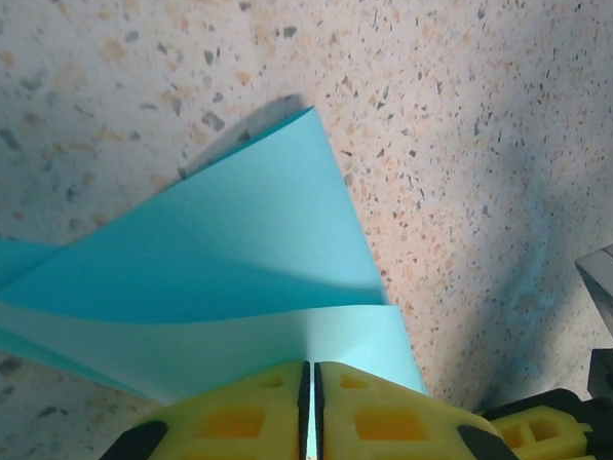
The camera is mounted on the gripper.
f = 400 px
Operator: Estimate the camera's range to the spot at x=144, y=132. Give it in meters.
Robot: about 0.08 meters
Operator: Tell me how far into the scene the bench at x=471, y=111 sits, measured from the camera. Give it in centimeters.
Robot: about 14 centimeters
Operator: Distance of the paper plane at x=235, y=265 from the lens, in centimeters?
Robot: about 9 centimeters
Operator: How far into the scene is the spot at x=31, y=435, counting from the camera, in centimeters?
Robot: about 7 centimeters
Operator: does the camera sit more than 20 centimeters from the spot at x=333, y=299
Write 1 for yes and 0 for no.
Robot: 0
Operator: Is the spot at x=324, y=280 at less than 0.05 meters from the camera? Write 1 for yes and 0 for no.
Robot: 0
